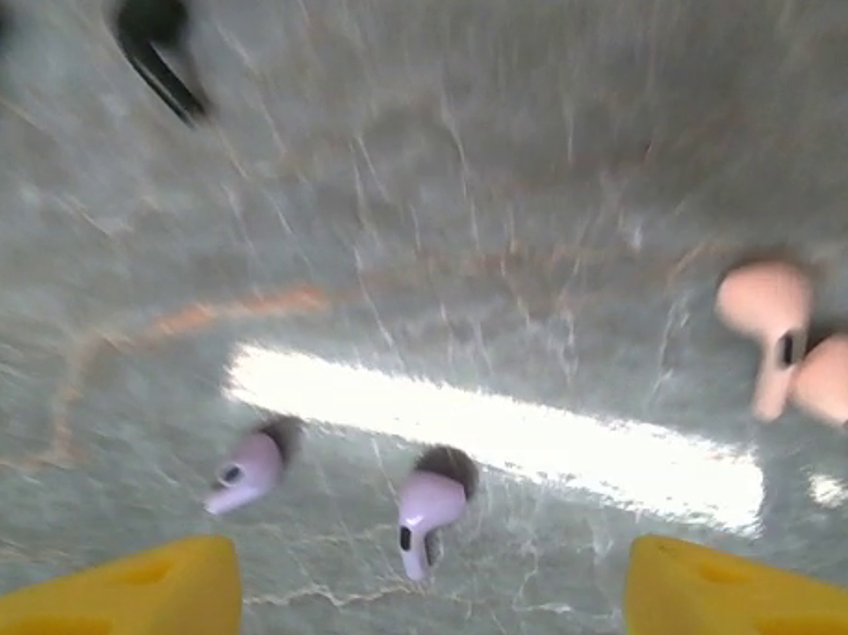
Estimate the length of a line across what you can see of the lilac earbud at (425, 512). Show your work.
Real size ≈ 2.3 cm
Edges: (402, 559), (444, 476)
Apparent size = √((444 − 402)² + (559 − 476)²) = 93 px
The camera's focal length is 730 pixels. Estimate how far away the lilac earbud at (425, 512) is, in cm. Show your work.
Distance = focal length × real size / apparent size = 730 × 2.3 / 93 = 18.1 cm
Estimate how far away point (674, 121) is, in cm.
14.5
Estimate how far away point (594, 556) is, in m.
0.174
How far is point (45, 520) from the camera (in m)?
0.227
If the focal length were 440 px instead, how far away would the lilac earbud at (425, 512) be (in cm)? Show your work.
Distance = focal length × real size / apparent size = 440 × 2.3 / 93 = 10.9 cm
